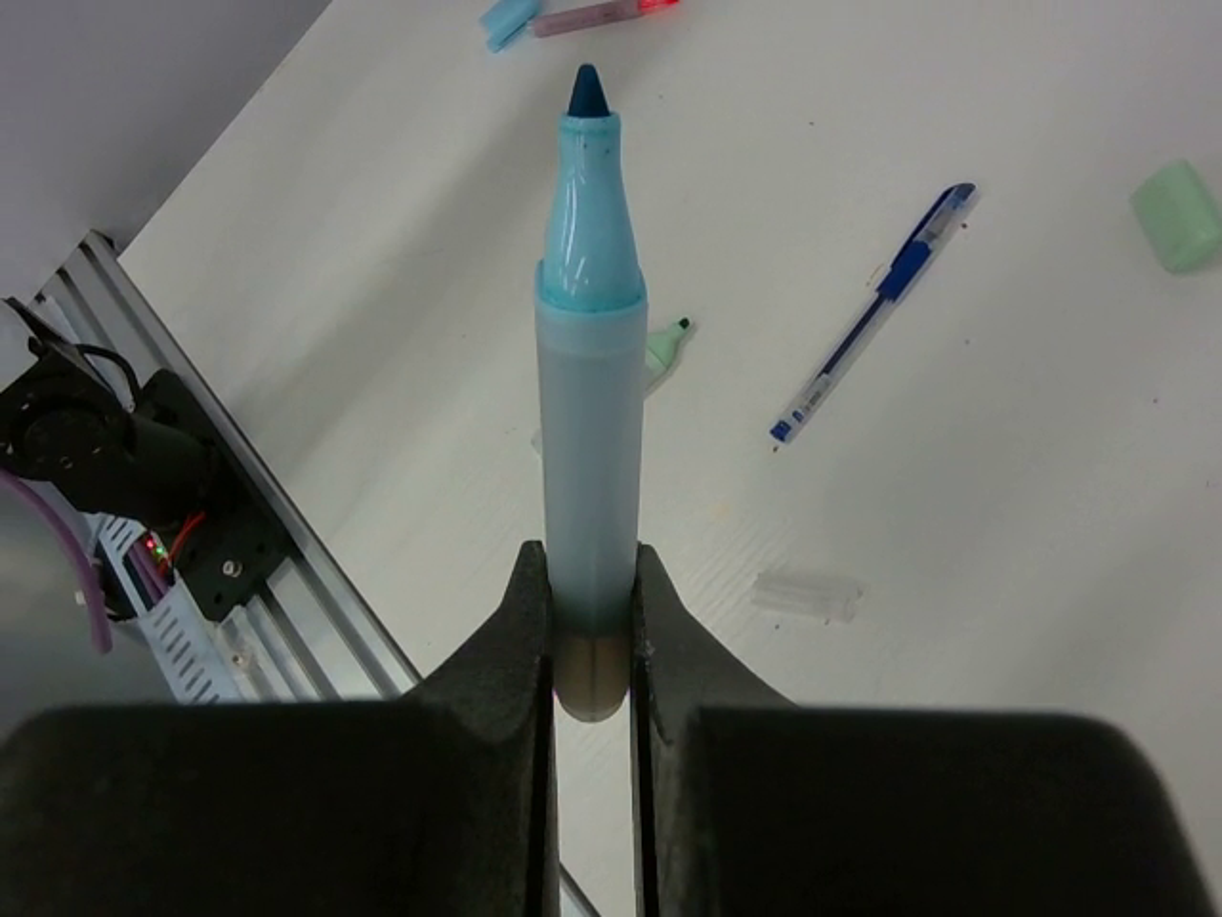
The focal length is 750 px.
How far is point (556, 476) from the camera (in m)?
0.104
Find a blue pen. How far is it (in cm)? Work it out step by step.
Position in the image: (936, 230)
Edge pixels: (781, 442), (968, 184)
Apparent size = sqrt((968 - 781)^2 + (442 - 184)^2) = 319 px
Real size: about 15.0 cm
Depth = focal length * real size / apparent size = 750 * 15.0 / 319 = 35.3 cm
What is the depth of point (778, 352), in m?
0.365
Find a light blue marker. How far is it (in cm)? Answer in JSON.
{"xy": [592, 310], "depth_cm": 8.6}
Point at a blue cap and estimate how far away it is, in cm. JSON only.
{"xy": [503, 29], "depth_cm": 49.8}
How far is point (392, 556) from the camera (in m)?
0.419
